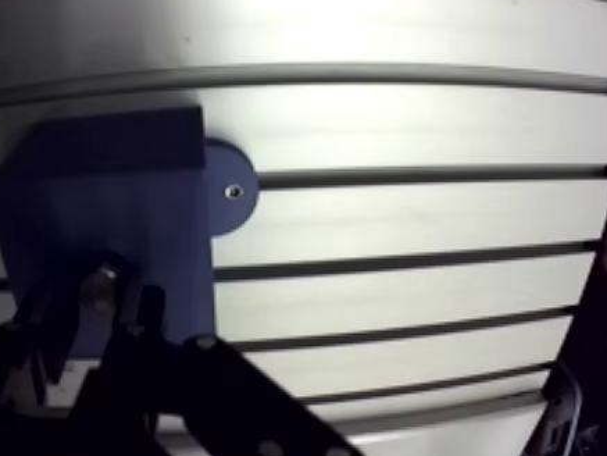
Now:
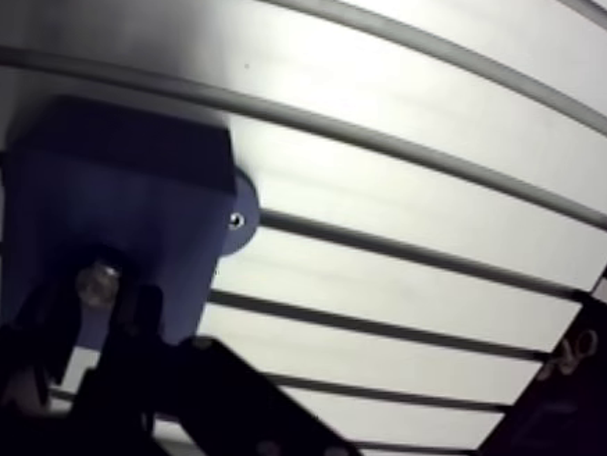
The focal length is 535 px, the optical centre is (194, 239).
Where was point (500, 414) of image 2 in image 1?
[569, 317]
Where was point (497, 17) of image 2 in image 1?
out of view
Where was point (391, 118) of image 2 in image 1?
[350, 46]
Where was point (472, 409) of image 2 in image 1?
[536, 319]
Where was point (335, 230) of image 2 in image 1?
[335, 173]
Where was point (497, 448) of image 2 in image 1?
[591, 352]
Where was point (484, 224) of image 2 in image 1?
[483, 124]
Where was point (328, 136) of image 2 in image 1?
[294, 83]
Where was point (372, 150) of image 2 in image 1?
[344, 83]
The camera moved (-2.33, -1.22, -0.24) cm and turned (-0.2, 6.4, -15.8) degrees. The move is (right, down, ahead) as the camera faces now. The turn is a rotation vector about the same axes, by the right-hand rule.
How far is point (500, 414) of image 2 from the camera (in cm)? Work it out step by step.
Match in image 1: (569, 317)
Lens distortion: too large to triangulate
Depth ~ 31.7 cm
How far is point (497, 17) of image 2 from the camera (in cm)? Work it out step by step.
Match in image 1: out of view, so can't triangulate
Depth ~ 19.1 cm
